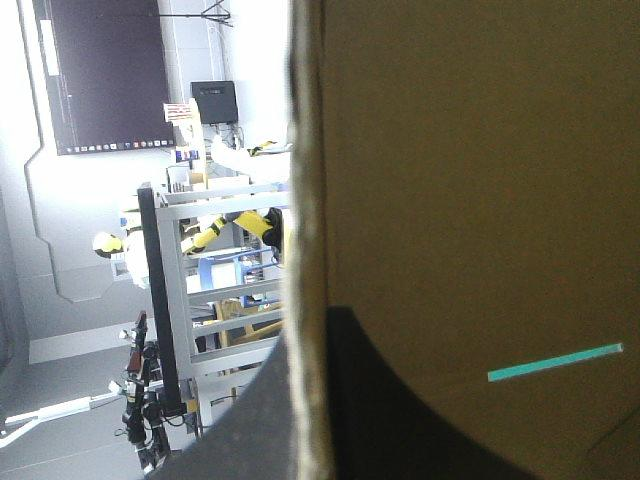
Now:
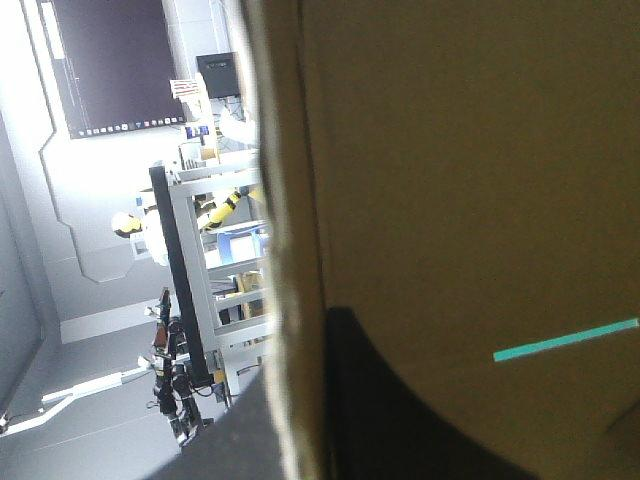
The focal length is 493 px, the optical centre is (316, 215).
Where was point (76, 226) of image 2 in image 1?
[55, 243]
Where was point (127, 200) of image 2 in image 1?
[111, 220]
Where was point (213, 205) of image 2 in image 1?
[197, 229]
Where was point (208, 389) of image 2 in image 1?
[179, 419]
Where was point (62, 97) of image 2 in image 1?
[53, 113]
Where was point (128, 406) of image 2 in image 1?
[94, 433]
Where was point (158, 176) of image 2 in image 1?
[146, 197]
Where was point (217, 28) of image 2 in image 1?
[214, 57]
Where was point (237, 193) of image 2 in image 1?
[223, 219]
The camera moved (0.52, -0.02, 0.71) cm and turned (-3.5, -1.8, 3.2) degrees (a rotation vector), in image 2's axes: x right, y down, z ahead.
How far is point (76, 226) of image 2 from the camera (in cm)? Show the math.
Match in image 1: (55, 243)
Lens distortion: small
Without the rotation = (55, 243) rotated by (3.5, 1.8, -3.2) degrees = (76, 226)
Shift in x = 76 − 76 = 0 px, too small to triangulate
Estimated depth ≈ 471.9 cm
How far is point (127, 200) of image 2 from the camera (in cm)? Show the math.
Match in image 1: (111, 220)
Lens distortion: small
Without the rotation = (111, 220) rotated by (3.5, 1.8, -3.2) degrees = (129, 201)
Shift in x = 129 − 127 = 2 px, too small to triangulate
Estimated depth ≈ 483.2 cm
